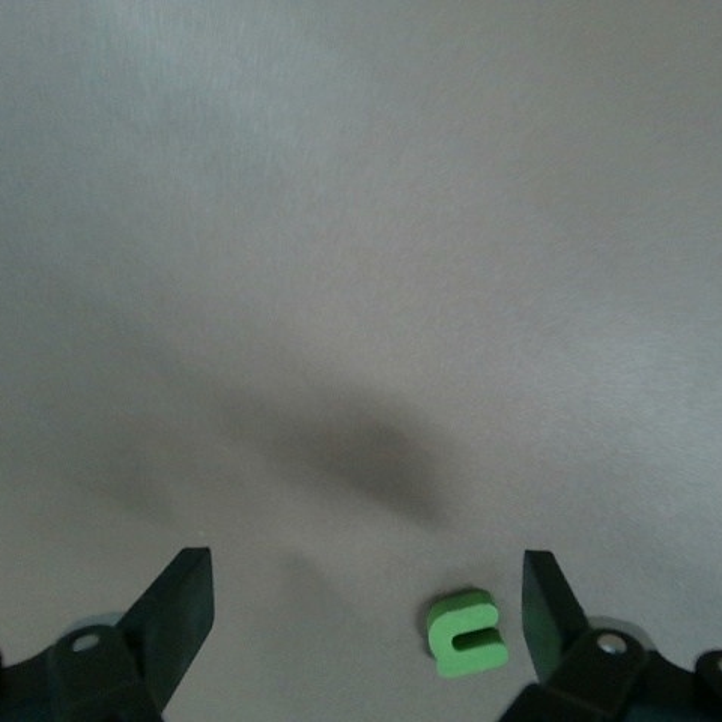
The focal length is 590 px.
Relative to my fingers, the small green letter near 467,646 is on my right.
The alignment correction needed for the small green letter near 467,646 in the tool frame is 3.1 cm to the right and 3.2 cm down.
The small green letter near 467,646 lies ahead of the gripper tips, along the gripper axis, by 1 inch.
